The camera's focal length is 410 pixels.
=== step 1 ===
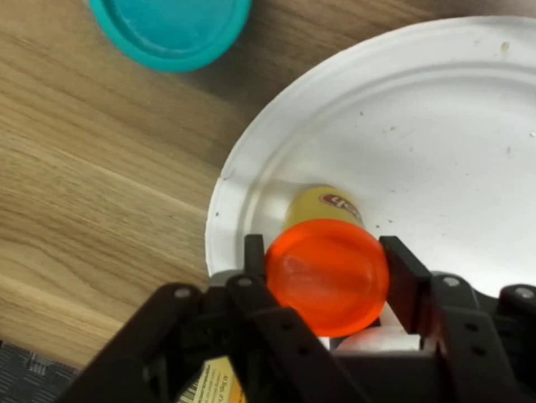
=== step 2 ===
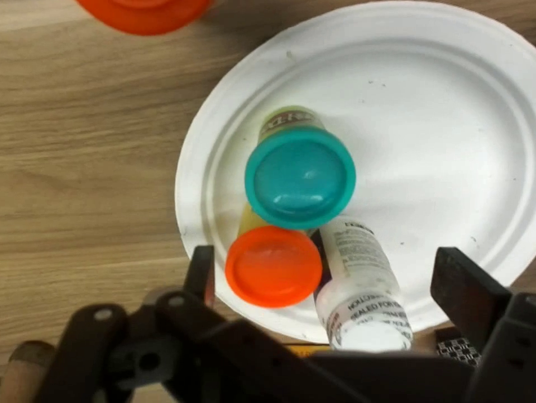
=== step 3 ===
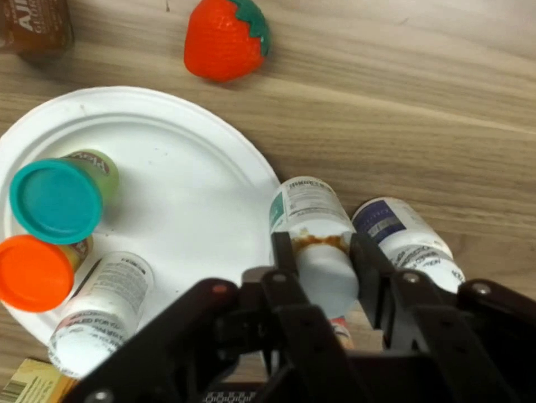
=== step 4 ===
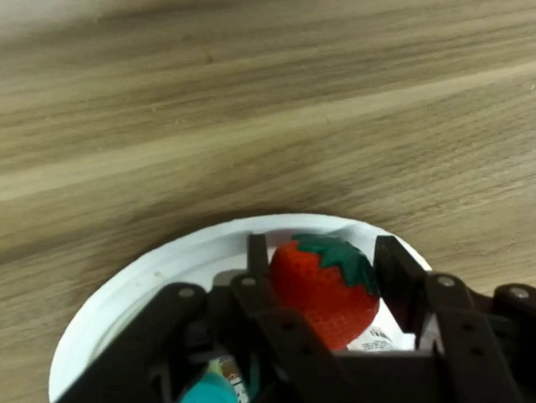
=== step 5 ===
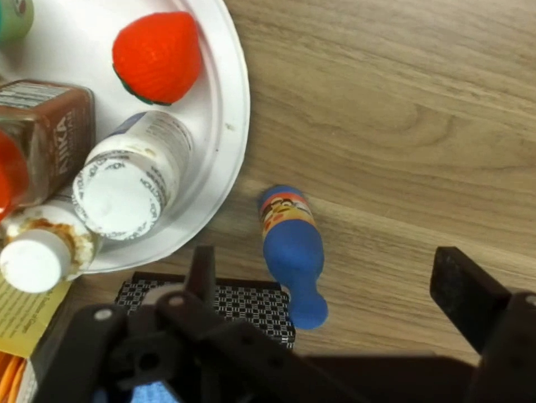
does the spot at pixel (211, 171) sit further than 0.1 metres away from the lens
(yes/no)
yes
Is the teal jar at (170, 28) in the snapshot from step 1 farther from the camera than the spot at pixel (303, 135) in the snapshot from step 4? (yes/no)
no
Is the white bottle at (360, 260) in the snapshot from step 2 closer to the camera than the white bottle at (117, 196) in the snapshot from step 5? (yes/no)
no
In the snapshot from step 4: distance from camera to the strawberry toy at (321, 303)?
approx. 0.148 metres
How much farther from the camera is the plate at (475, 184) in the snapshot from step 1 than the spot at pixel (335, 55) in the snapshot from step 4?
0.032 metres
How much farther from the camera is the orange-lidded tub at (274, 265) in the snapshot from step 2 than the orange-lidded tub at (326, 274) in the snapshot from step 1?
0.050 metres
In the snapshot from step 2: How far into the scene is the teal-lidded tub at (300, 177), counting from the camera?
approx. 0.189 metres
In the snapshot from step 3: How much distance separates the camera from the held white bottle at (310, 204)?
approx. 0.193 metres
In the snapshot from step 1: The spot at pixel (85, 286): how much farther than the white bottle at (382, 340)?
approx. 0.088 metres
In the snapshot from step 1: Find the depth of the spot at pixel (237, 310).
approx. 0.112 metres
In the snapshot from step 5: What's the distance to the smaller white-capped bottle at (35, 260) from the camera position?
approx. 0.173 metres
